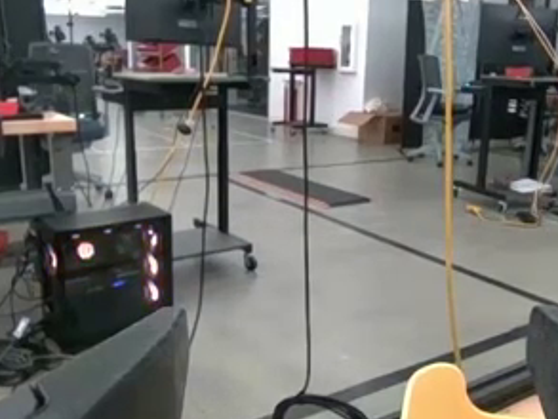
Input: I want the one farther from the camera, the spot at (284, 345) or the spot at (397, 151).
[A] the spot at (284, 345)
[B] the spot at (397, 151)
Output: B
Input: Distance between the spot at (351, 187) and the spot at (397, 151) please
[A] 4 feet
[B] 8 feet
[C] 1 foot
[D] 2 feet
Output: A
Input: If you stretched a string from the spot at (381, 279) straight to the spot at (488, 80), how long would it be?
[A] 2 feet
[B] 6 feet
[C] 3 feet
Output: B
